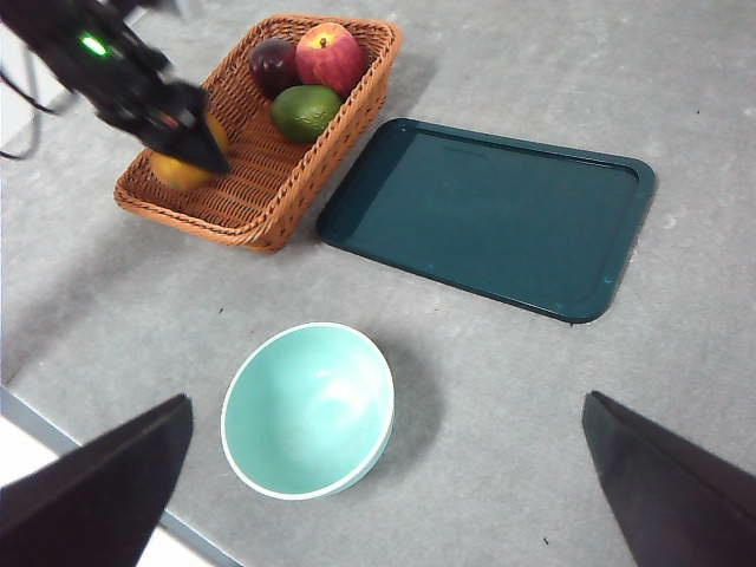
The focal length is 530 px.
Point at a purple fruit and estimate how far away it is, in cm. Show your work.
Location: (273, 65)
Endpoints: (253, 75), (295, 58)
Apparent size = sqrt((295 - 253)^2 + (75 - 58)^2) = 45 px
True size ≈ 5.0 cm
Depth = focal length * true size / apparent size = 530 * 5.0 / 45 = 58.9 cm
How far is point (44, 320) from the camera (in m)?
0.53
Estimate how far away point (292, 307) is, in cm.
46.6
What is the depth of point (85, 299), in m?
0.53
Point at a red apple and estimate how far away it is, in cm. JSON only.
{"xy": [328, 57], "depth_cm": 52.1}
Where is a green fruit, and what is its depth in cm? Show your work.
Location: (305, 112)
Endpoints: (282, 133), (327, 88)
Apparent size = sqrt((327 - 282)^2 + (133 - 88)^2) = 64 px
True size ≈ 6.3 cm
Depth = focal length * true size / apparent size = 530 * 6.3 / 64 = 52.2 cm
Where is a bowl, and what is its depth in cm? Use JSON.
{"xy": [308, 409], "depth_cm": 40.5}
